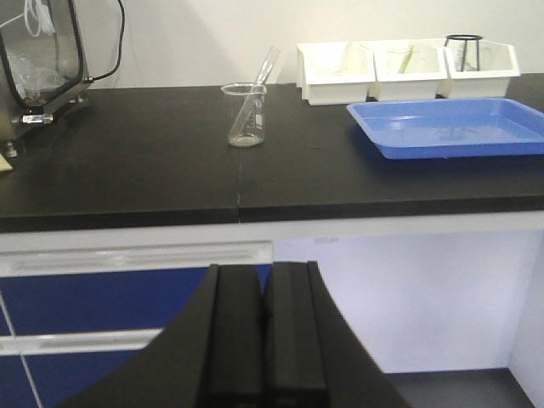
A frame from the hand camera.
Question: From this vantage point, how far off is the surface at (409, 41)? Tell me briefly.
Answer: Estimated at 43.8 inches.

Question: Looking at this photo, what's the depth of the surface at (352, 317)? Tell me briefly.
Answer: The depth is 43.5 inches.

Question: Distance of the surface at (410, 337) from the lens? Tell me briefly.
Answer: About 44.8 inches.

